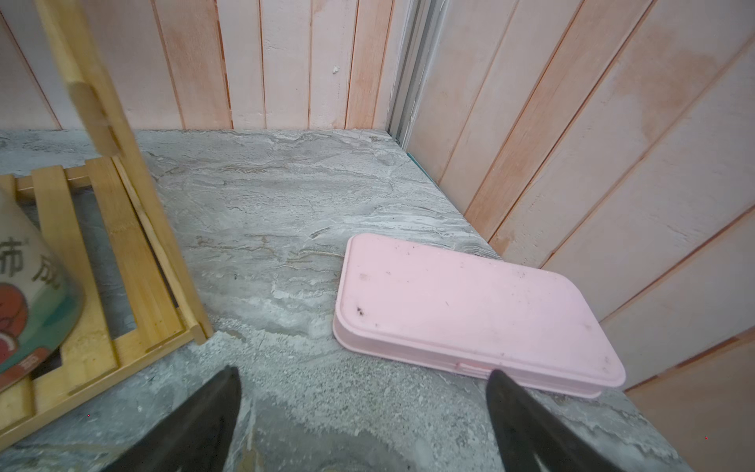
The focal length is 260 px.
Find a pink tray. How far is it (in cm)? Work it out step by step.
Pixel: (439, 308)
Edges: (339, 287), (610, 344)
Apparent span = √((610 − 339)² + (344 − 287)²) = 277 px
Physical span ≈ 20.5 cm
Depth = focal length × physical span / apparent span = 260 × 20.5 / 277 = 19.2 cm
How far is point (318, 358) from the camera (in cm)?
18.2
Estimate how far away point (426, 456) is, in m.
0.15
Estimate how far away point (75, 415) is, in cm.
14.1
